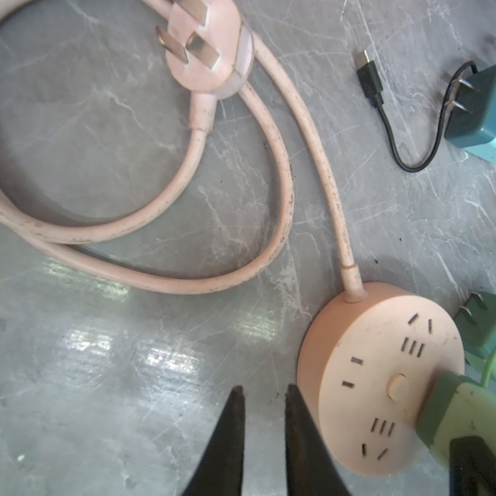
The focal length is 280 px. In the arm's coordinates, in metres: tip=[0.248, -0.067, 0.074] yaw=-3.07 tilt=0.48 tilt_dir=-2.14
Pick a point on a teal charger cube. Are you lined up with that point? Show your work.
Teal charger cube: pixel (494, 129)
Spot straight below the gripper: (228, 331)
Gap right in the image ≈ 0.154 m
Gap up in the image ≈ 0.106 m
Image right, in the arm's axes = (cos(yaw), sin(yaw)) = (cos(-3.07), sin(-3.07)) = (-0.997, -0.072)
Image up, in the arm's axes = (-sin(yaw), cos(yaw)) = (0.072, -0.997)
Move = gap right × image right + gap up × image up = 0.154 × (-0.997, -0.072) + 0.106 × (0.072, -0.997) = (-0.146, -0.117) m
New position = tip + move = (0.248, -0.067) + (-0.146, -0.117) = (0.102, -0.184) m
Length of the move = √((-0.146)² + (-0.117)²) = 0.187 m
Lined up (within 0.02 m)? 0.187 ≥ 0.02, so no
